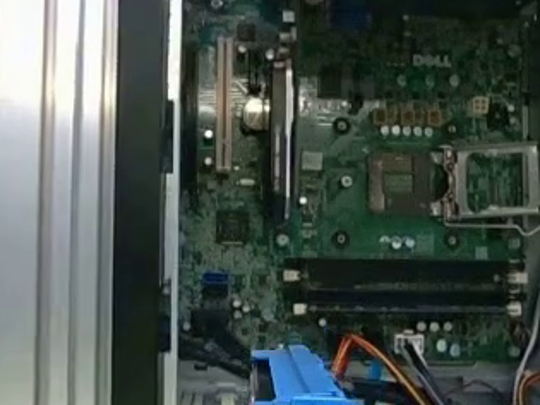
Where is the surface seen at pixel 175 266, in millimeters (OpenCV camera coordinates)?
(-40, 28, 288)

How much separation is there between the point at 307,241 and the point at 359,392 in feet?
0.342

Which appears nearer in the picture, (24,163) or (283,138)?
(283,138)

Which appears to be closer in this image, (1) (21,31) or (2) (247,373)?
(2) (247,373)

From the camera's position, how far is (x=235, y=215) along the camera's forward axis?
444 mm

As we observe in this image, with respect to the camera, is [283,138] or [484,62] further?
[484,62]

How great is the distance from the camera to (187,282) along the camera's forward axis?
0.435 meters

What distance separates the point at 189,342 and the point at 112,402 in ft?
0.420

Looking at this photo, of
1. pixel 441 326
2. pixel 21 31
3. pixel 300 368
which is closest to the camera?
pixel 300 368

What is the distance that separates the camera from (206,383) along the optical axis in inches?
16.96

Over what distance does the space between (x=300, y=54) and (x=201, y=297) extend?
0.174m

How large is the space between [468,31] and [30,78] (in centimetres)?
29.9

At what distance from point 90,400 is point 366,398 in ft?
0.601

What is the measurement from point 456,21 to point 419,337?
0.215 m

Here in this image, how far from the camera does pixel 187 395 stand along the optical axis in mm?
409

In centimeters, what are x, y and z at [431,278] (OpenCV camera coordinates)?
(10.5, 5.0, 44.3)

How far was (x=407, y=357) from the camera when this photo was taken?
411 mm

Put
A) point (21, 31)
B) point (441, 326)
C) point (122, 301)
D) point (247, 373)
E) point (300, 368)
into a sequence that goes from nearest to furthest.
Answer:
point (300, 368)
point (122, 301)
point (247, 373)
point (441, 326)
point (21, 31)

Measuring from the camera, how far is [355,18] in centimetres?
46.0

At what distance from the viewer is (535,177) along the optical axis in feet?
1.439

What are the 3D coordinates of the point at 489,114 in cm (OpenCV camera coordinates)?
(14.8, -5.9, 46.6)

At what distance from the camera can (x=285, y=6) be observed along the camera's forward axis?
462 mm

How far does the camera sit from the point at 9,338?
0.442 metres
